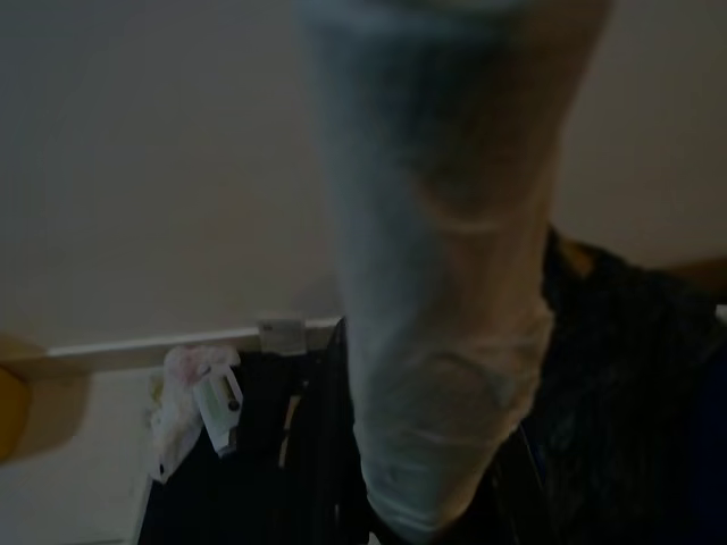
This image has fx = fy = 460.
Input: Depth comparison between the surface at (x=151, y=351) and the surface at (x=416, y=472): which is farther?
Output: surface at (x=151, y=351)
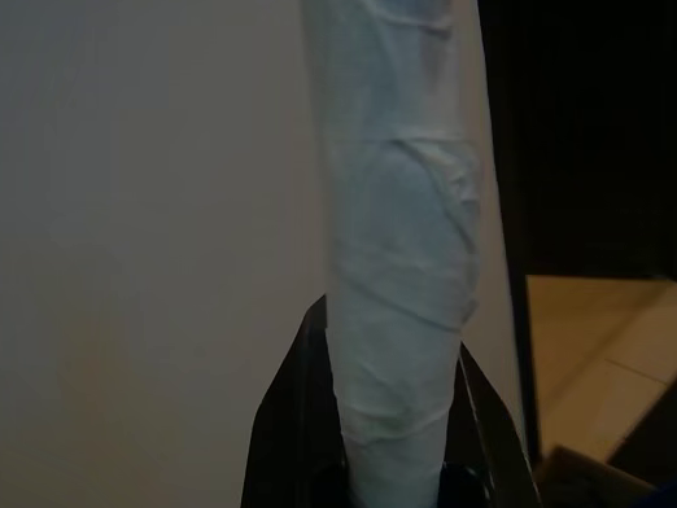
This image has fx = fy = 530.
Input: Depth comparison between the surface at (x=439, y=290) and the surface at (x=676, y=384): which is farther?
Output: surface at (x=676, y=384)
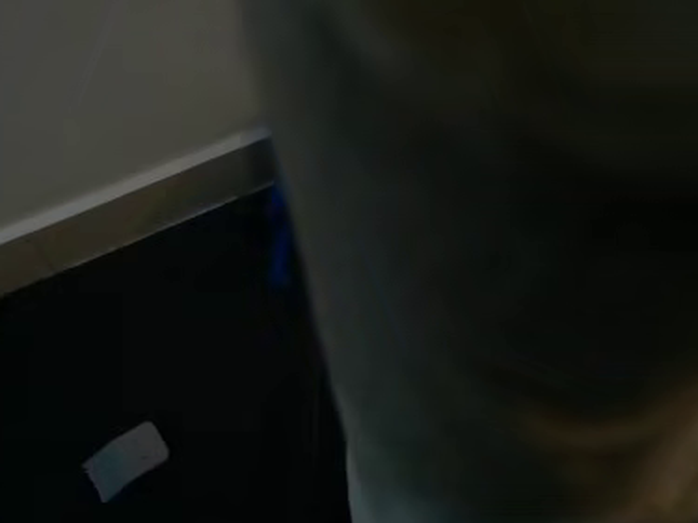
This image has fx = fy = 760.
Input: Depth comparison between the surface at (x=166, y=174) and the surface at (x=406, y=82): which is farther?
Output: surface at (x=166, y=174)
